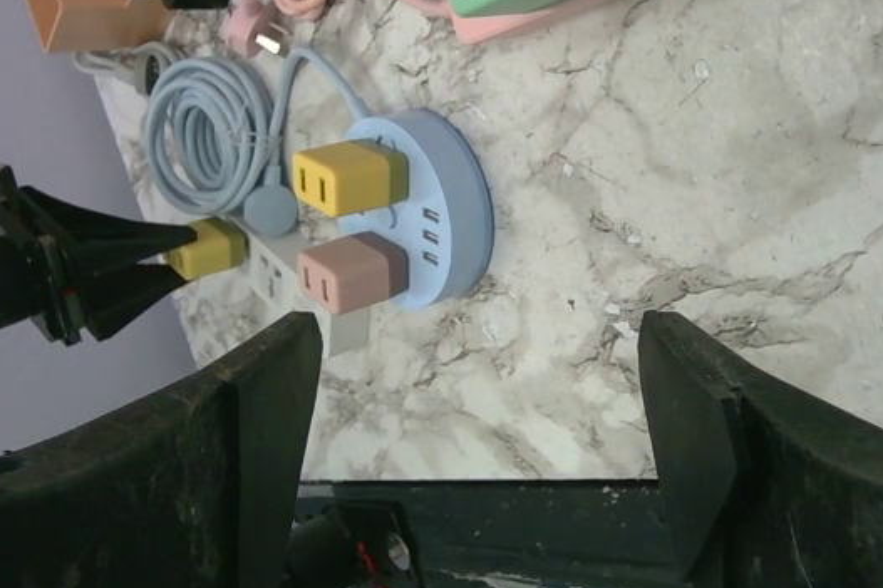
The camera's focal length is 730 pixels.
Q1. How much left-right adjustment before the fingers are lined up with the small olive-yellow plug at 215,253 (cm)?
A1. Left: 20.2 centimeters.

